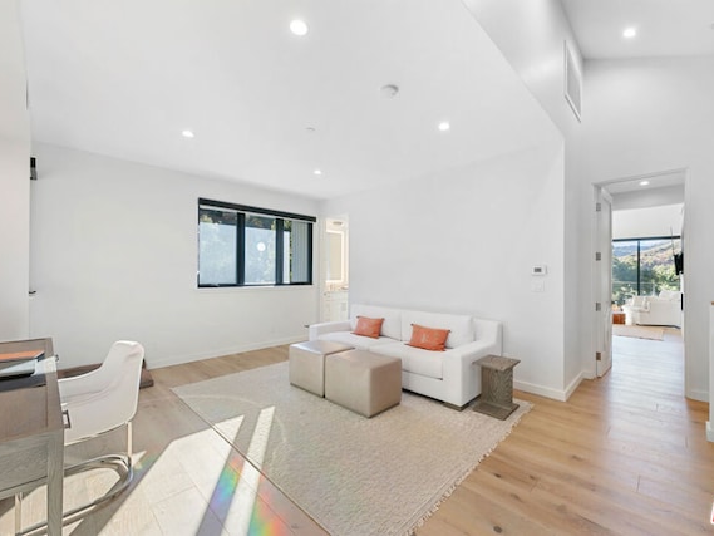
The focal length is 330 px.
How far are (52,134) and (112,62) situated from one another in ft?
6.26

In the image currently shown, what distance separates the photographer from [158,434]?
267cm

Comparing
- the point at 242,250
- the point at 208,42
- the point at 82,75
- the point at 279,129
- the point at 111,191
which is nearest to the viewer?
the point at 208,42

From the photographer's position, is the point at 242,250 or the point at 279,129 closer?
the point at 279,129

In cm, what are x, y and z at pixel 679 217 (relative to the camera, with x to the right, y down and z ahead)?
(755, -117, 749)

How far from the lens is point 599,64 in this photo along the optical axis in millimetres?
3804

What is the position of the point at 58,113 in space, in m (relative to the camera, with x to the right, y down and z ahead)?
(-2.61, -1.35, 3.04)

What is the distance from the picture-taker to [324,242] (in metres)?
6.22

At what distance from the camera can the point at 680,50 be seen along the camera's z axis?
3.22m

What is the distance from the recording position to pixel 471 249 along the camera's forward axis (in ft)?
13.0

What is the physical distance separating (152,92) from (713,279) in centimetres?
527

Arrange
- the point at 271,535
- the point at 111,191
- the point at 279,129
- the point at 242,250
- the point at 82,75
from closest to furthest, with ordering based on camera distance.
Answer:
the point at 271,535
the point at 82,75
the point at 279,129
the point at 111,191
the point at 242,250

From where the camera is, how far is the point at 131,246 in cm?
425

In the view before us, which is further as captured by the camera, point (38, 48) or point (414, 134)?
point (414, 134)

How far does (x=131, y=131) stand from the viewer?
336 centimetres

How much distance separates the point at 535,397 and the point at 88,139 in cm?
534

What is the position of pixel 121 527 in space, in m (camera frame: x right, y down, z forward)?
(-1.18, 1.31, 1.73)

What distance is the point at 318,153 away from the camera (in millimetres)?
3825

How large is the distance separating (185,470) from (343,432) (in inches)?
43.0

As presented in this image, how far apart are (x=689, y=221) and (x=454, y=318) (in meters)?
2.53

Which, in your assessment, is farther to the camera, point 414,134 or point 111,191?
point 111,191

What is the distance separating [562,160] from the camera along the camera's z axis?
3249 millimetres

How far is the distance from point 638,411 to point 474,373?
1.49 m
